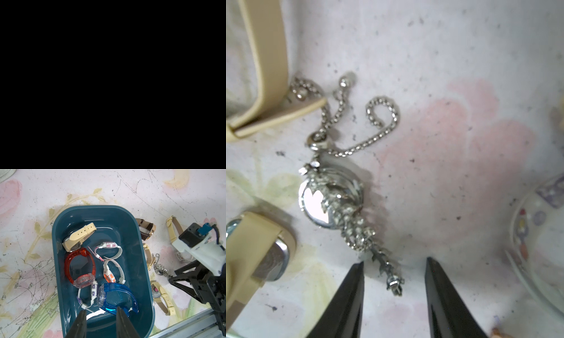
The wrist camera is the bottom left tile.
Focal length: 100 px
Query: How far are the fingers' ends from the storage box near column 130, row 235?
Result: About 17.6 cm straight-line.
